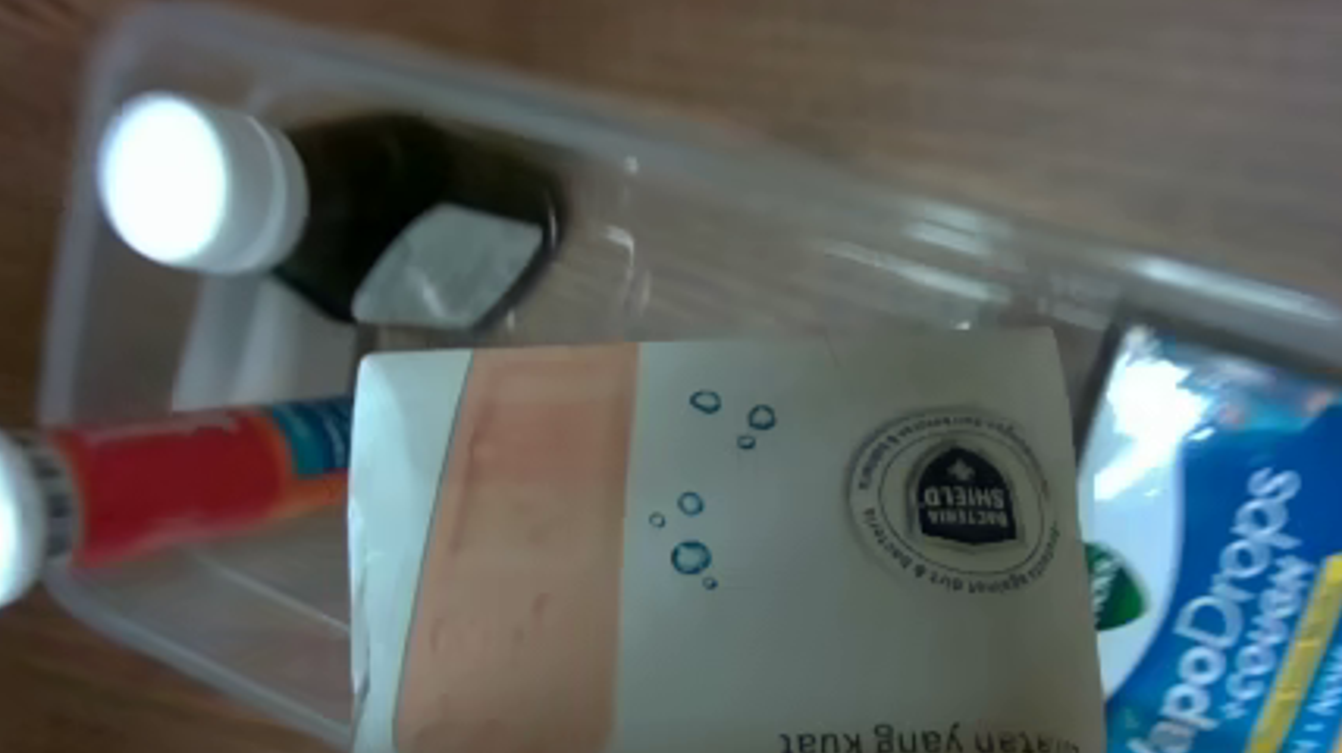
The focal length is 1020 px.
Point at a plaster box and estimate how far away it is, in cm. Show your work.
Location: (719, 638)
Endpoints: (355, 687), (1098, 687)
Apparent size = 1098 - 355 = 743 px
True size ≈ 6.0 cm
Distance = focal length * true size / apparent size = 1020 * 6.0 / 743 = 8.2 cm
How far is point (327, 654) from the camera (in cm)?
32.4
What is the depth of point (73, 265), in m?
0.333
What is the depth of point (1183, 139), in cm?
23.4
